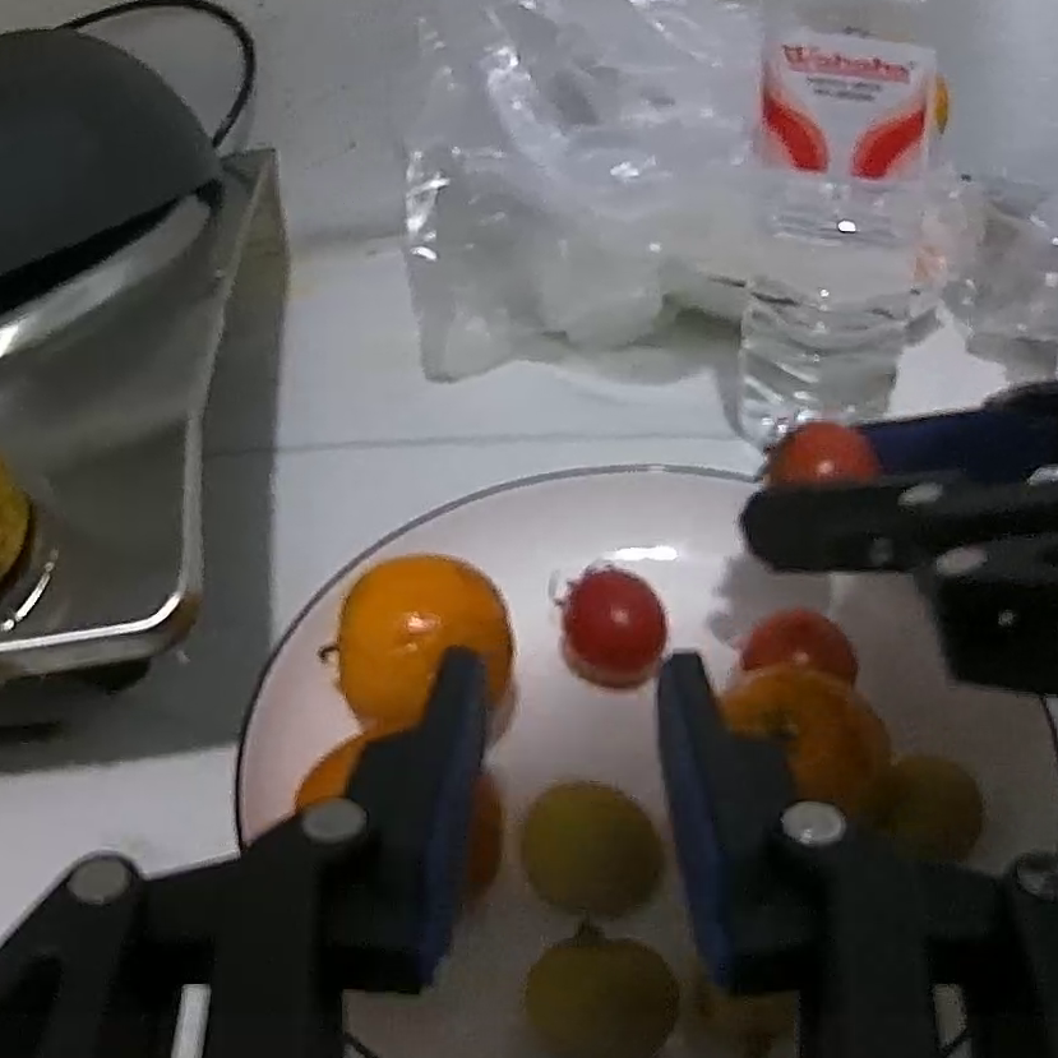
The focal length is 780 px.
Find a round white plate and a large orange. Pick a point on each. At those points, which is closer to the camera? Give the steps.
Round white plate: pixel (458, 1042), depth: about 10.8 cm
Large orange: pixel (410, 610), depth: about 15.5 cm
Depths: 10.8 < 15.5
Closer: round white plate
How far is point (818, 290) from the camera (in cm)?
24.3
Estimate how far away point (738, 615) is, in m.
0.20
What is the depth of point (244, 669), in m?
0.20
